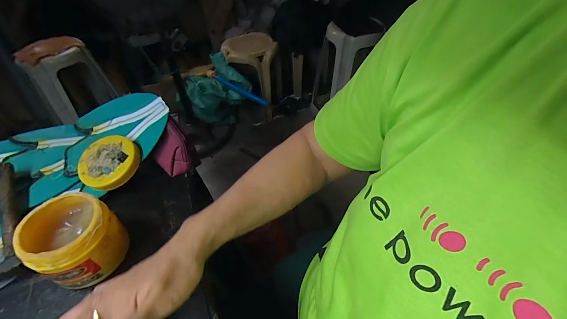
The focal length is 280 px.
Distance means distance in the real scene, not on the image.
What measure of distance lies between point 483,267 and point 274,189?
22.3cm

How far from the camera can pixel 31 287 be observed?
35.9cm

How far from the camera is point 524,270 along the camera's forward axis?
15.5 centimetres

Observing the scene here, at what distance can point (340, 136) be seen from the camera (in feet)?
1.002

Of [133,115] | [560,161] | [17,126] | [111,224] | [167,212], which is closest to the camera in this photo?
[560,161]

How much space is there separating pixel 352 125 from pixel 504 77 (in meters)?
0.137

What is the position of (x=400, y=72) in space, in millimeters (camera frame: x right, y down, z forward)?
(88, -65, 208)

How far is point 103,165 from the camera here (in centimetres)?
44.2

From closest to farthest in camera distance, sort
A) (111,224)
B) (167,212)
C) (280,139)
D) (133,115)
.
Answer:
(111,224) < (167,212) < (133,115) < (280,139)

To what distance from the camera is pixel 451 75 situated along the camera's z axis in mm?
177

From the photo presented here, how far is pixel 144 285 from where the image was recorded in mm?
254

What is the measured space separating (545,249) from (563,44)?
0.344ft

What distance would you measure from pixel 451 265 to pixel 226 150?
55.13 inches

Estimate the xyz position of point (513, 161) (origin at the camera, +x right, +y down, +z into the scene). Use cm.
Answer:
(12.5, 0.1, 15.1)

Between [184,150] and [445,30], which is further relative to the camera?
[184,150]

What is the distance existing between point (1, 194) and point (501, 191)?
0.611 metres

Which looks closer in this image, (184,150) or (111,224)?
(111,224)

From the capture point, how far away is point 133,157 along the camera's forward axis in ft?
1.473

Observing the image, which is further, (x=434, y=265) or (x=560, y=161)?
(x=434, y=265)

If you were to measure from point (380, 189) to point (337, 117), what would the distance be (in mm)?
104

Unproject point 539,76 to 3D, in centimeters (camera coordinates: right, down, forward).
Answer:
(13.2, -4.3, 14.3)

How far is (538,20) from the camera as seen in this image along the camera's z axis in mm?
148

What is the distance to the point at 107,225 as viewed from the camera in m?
0.337
